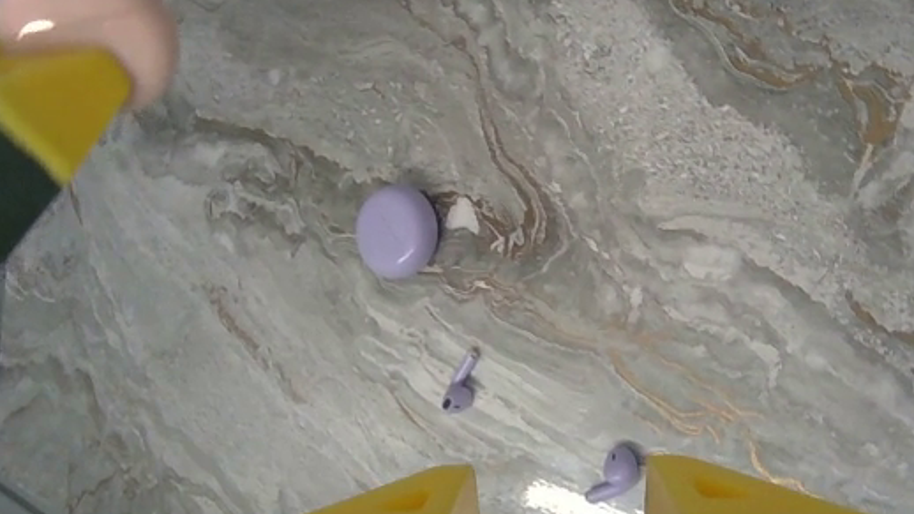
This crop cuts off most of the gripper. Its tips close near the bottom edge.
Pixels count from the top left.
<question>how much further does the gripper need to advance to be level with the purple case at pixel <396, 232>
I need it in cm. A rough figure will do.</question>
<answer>approximately 25 cm</answer>
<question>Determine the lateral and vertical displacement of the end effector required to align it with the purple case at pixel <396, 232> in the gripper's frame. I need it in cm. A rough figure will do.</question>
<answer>8 cm to the left, then 8 cm down</answer>
